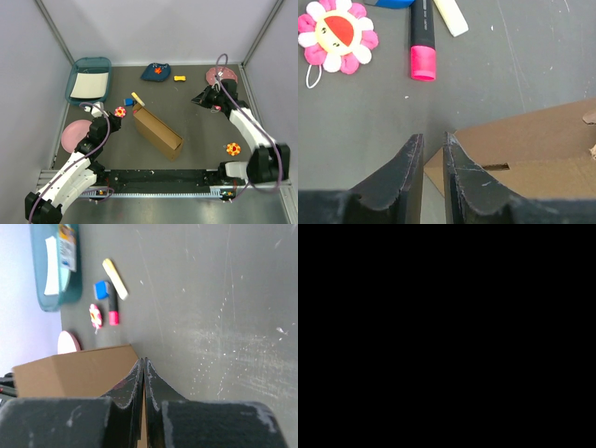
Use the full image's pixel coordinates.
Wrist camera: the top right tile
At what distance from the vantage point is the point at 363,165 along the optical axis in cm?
26.7

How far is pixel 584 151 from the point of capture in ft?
0.516

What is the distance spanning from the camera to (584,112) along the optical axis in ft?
0.623

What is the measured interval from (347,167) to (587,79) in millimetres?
393

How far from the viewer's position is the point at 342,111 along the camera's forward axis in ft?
0.871

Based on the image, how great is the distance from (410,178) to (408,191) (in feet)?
0.037

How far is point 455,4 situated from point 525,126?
186 mm

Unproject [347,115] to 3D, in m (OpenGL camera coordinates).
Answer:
(-0.091, -0.003, -0.267)

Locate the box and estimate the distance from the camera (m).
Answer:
[549,155], 0.175 m

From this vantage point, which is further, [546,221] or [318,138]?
[318,138]

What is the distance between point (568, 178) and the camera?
0.552 ft

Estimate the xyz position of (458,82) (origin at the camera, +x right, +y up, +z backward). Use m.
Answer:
(0.013, 0.033, -0.342)

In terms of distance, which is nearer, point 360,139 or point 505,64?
point 360,139

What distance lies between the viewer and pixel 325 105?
0.258 metres

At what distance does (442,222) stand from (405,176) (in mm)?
227

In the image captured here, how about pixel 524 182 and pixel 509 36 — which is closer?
pixel 524 182

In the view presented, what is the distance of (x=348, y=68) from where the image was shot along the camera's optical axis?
0.864ft

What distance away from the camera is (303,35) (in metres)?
0.248
